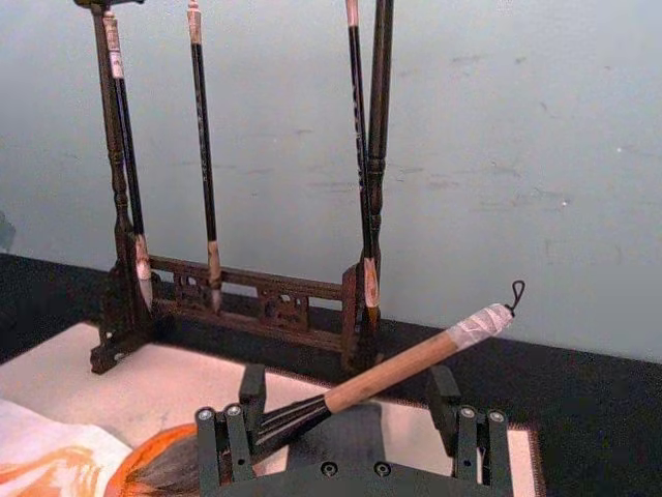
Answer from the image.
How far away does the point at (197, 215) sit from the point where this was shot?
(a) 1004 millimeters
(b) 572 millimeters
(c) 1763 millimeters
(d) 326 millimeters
(b) 572 millimeters
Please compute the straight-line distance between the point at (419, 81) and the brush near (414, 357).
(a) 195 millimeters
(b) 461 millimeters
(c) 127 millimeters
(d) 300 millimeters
(d) 300 millimeters
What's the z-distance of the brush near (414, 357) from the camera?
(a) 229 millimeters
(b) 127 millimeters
(a) 229 millimeters
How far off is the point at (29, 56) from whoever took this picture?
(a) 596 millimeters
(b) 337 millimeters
(a) 596 millimeters
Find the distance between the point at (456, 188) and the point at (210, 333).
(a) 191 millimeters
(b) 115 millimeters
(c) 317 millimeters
(c) 317 millimeters
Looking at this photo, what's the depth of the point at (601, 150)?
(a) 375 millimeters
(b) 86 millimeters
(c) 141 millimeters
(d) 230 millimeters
(a) 375 millimeters
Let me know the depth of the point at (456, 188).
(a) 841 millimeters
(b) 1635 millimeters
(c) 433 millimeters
(c) 433 millimeters
